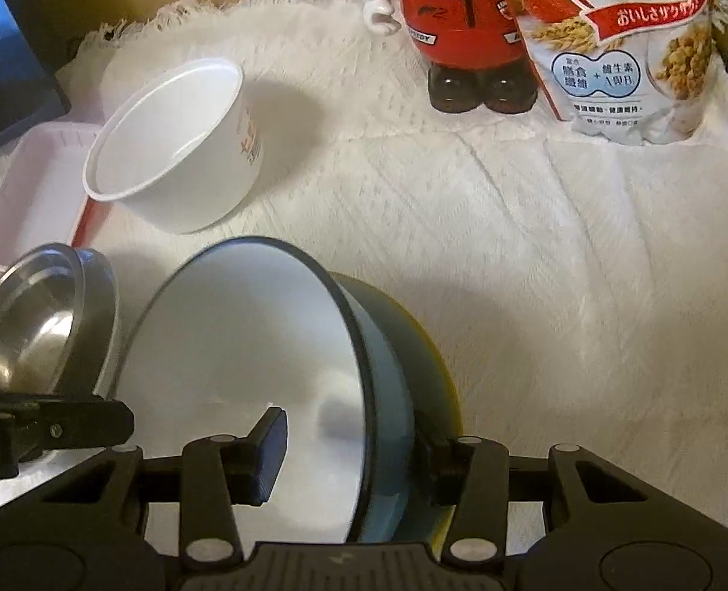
How far is the spot at pixel x=168, y=371 away from the spot at pixel x=548, y=273 in centimetres?
20.1 centimetres
Which of the spot at pixel x=341, y=71 or the spot at pixel x=168, y=371 is the shorter distance from the camera?
the spot at pixel x=168, y=371
The spot at pixel x=612, y=192 is how far from the camera in centimetres?
25.5 centimetres
Give the depth of the spot at pixel x=717, y=443 relative to the camera. Answer in centimetres.
16.0 centimetres
